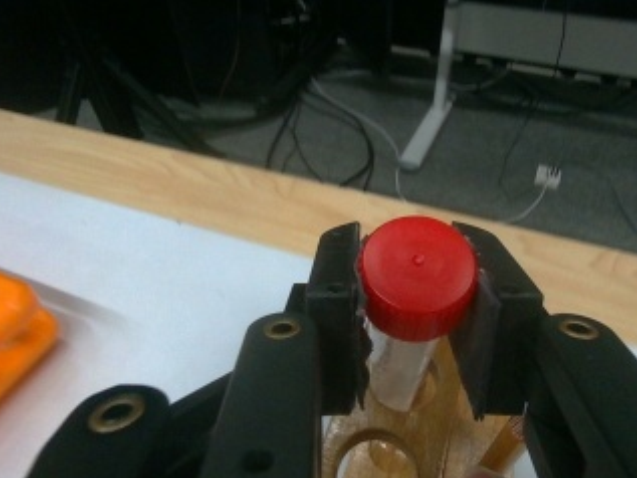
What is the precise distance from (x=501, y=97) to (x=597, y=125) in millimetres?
371

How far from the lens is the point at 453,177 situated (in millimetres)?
1348

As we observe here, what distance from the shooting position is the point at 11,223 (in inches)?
13.13

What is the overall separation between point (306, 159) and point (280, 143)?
13.5cm

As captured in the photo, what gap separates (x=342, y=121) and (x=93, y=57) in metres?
0.812

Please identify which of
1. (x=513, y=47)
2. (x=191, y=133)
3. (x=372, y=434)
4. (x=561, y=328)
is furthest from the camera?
(x=191, y=133)

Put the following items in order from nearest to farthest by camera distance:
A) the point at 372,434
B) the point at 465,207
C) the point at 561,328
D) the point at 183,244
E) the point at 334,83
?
1. the point at 561,328
2. the point at 372,434
3. the point at 183,244
4. the point at 465,207
5. the point at 334,83

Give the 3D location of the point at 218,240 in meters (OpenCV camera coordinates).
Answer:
(-0.068, 0.001, 0.306)

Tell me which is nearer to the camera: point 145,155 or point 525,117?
point 145,155

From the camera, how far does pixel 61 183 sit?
0.397 meters

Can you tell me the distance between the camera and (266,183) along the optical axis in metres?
0.381

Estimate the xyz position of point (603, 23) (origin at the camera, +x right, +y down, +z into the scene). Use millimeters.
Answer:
(822, -624, 1175)

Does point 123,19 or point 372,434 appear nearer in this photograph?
point 372,434

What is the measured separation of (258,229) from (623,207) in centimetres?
127.7

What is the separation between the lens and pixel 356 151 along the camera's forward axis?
58.36 inches

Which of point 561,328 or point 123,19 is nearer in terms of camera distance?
point 561,328

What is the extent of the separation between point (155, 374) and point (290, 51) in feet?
5.327

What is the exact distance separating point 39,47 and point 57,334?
139.2 centimetres

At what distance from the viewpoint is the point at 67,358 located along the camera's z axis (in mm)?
250

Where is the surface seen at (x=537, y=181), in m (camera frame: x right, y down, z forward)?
(0.684, -0.179, 1.302)

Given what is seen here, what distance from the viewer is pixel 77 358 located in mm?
249

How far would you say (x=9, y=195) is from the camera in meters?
0.356

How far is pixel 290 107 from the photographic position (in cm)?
169.7
